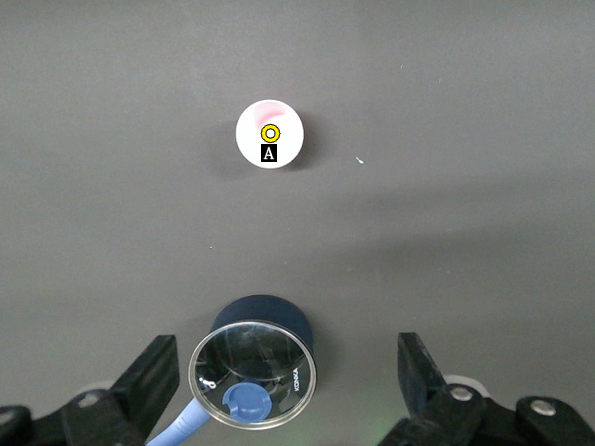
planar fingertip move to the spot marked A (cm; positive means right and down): -4.7, -13.9
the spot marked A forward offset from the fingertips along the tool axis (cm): 35.1
